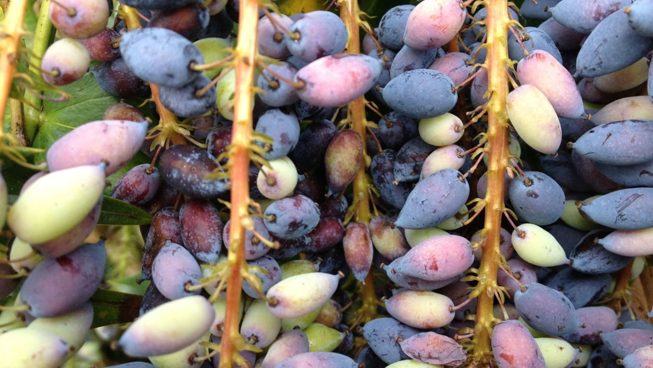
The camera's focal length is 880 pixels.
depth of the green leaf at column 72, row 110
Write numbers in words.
thirteen centimetres

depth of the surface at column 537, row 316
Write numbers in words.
eleven centimetres

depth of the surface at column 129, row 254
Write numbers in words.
fifteen centimetres

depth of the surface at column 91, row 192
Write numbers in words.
nine centimetres

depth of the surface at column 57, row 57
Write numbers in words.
ten centimetres

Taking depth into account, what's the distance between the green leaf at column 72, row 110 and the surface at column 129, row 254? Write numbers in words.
three centimetres

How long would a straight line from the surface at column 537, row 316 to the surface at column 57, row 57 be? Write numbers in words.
seven centimetres

